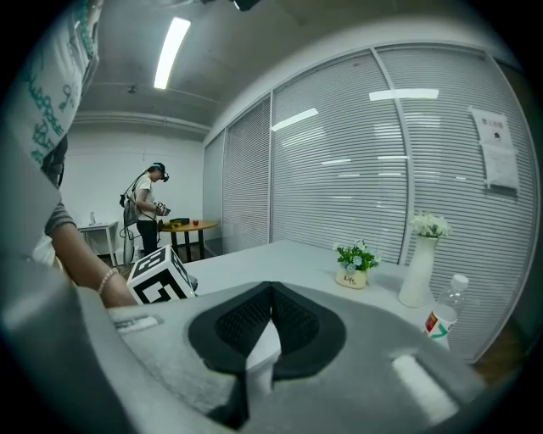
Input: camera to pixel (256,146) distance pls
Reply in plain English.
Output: In this image, the depth of pixel (256,146) is roughly 1.4 metres.
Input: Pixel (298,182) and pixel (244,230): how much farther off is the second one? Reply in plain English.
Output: The distance from the camera to pixel (244,230) exceeds that to pixel (298,182) by 0.6 metres.
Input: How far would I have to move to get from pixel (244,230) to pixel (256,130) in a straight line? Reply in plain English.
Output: Straight-line distance, pixel (244,230) to pixel (256,130): 1.3 metres.
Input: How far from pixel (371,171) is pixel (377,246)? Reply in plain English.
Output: Between pixel (377,246) and pixel (371,171), the distance is 0.5 metres.
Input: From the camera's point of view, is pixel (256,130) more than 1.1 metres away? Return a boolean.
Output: true
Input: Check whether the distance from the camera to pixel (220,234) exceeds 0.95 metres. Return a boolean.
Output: true
